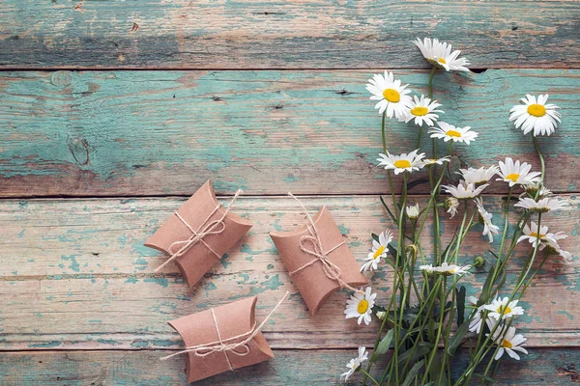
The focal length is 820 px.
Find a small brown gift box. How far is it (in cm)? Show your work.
Location: (313, 263)
Endpoints: (302, 226), (334, 290)
Size in the image = sqrt((334 - 302)**2 + (290 - 226)**2) = 72 px
Actual size ~ 6.3 cm
Depth = focal length * actual size / size in the image = 820 * 6.3 / 72 = 71.8 cm
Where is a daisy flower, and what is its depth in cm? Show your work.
Location: (442, 55)
Endpoints: (415, 41), (468, 68)
Size in the image = sqrt((468 - 415)**2 + (68 - 41)**2) = 59 px
Actual size ~ 5.3 cm
Depth = focal length * actual size / size in the image = 820 * 5.3 / 59 = 73.7 cm
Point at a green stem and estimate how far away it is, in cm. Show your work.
Location: (540, 158)
Endpoints: (535, 136), (543, 181)
Size in the image = sqrt((543 - 535)**2 + (181 - 136)**2) = 46 px
Actual size ~ 4.0 cm
Depth = focal length * actual size / size in the image = 820 * 4.0 / 46 = 71.3 cm
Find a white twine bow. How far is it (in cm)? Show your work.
Location: (223, 342)
Endpoints: (161, 360), (287, 295)
Size in the image = sqrt((287 - 161)**2 + (360 - 295)**2) = 142 px
Actual size ~ 11.9 cm
Depth = focal length * actual size / size in the image = 820 * 11.9 / 142 = 68.7 cm
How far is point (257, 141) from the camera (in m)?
0.729
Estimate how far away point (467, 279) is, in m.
0.725
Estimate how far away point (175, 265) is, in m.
0.721
